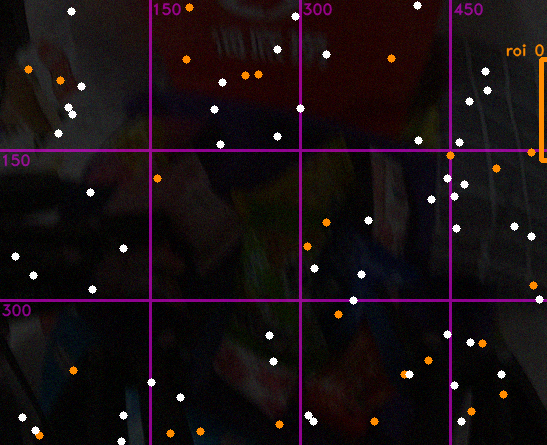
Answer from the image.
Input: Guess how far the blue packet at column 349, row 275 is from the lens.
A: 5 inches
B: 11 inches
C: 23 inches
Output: A
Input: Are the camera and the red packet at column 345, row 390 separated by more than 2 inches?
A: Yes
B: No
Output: A
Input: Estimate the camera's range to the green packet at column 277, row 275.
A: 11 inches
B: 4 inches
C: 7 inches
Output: B
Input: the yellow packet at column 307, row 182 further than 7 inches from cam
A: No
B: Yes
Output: A
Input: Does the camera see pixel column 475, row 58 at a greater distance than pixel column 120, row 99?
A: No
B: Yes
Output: A
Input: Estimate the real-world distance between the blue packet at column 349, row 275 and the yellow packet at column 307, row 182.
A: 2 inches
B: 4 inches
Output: A
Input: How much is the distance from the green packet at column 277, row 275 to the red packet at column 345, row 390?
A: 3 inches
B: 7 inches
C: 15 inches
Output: A
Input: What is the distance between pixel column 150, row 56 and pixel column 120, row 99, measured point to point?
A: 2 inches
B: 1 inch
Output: A
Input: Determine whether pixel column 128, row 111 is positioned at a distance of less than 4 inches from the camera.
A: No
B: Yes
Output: A
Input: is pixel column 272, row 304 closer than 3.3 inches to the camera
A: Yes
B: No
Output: B
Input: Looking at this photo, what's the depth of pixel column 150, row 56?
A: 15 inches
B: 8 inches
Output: B
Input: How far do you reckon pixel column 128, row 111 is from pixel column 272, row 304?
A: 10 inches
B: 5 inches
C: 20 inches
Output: A
